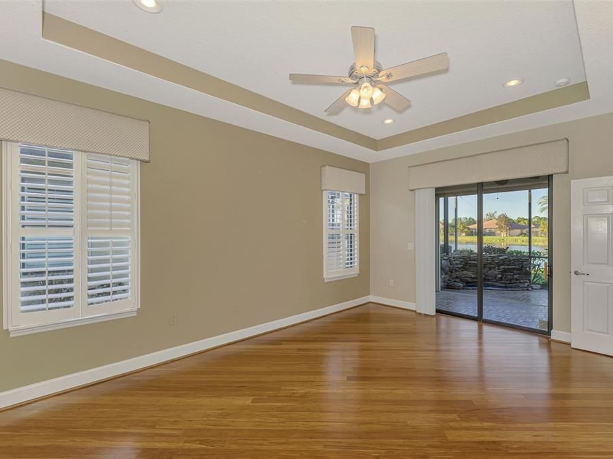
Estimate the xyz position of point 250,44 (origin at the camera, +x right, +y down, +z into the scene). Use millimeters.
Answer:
(-477, -1593, 2501)

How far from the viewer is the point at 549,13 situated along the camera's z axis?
6.74 feet

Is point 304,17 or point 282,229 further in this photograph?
point 282,229

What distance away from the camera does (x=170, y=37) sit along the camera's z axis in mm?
2427

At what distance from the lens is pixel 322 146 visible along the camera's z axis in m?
4.66

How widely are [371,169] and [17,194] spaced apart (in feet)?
16.4

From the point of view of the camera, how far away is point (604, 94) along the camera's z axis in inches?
112

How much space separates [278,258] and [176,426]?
2.40m

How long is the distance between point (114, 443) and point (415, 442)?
6.58ft

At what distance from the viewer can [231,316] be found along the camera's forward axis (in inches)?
147

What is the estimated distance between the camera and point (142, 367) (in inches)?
119

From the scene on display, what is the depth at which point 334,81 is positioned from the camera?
2.27 m

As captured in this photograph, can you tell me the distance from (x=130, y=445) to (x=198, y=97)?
9.82 ft

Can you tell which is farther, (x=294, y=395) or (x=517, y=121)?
(x=517, y=121)

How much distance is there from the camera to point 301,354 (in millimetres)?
3343

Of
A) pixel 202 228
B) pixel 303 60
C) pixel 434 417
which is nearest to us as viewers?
pixel 434 417

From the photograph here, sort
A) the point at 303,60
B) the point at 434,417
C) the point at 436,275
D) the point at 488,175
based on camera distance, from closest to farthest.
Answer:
1. the point at 434,417
2. the point at 303,60
3. the point at 488,175
4. the point at 436,275

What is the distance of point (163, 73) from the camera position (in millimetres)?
2700

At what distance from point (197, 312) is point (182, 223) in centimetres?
106

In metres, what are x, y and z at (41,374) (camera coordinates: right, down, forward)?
(-2.23, 1.22, 2.51)

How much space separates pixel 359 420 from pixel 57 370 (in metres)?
2.60

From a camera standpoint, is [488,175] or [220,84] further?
[488,175]

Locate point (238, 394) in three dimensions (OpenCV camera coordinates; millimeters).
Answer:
(-582, 1434, 2531)
